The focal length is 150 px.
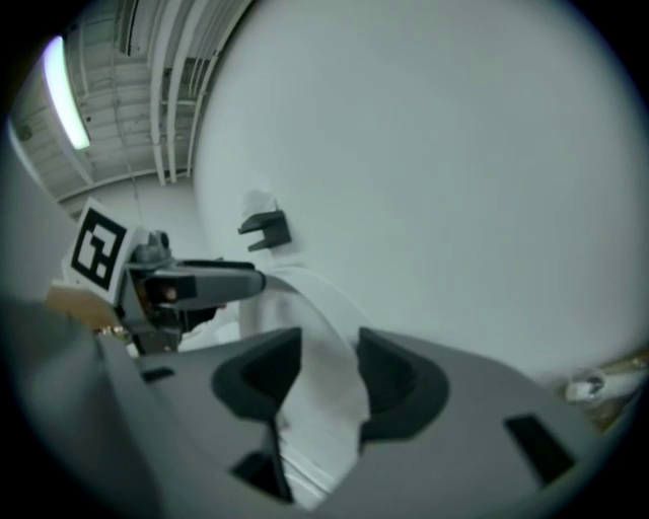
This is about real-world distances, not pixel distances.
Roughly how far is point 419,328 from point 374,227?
0.217 metres

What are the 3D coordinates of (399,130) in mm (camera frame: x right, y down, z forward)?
(109, -189, 182)

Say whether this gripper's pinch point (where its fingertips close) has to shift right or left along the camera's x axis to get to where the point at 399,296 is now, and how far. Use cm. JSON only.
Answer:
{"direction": "right", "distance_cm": 14.2}

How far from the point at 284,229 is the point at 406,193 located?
337 mm

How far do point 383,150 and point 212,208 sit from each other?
4.533 ft

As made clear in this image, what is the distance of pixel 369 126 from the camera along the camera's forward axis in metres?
0.207

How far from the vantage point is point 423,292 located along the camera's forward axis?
235 millimetres

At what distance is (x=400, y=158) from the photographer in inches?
7.80

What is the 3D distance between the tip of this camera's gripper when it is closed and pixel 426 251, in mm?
204

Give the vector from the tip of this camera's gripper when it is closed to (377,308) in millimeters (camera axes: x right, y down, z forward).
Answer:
(114, 65, 202)

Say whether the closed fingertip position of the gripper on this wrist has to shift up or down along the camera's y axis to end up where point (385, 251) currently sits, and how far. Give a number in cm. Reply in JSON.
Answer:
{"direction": "up", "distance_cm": 5.7}

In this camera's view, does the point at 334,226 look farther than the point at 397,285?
Yes

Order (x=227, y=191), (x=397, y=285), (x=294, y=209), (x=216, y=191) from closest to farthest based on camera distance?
1. (x=397, y=285)
2. (x=294, y=209)
3. (x=227, y=191)
4. (x=216, y=191)

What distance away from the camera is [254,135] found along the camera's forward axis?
0.423 meters

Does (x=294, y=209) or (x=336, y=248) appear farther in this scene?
(x=294, y=209)

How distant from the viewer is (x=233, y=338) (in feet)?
2.224

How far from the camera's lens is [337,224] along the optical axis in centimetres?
31.5

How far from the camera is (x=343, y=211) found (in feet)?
0.970

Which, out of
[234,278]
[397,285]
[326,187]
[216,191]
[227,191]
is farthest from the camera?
[216,191]

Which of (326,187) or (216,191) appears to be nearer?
(326,187)

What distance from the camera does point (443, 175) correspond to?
167 millimetres

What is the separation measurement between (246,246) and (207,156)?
97.7cm

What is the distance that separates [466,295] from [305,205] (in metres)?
0.372

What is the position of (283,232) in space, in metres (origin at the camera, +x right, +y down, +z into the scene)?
(-0.133, -0.065, 0.443)

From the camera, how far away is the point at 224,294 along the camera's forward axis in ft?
0.365

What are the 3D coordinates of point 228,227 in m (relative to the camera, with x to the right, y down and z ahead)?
(-0.618, -0.166, 0.845)

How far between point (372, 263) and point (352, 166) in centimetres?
18.4
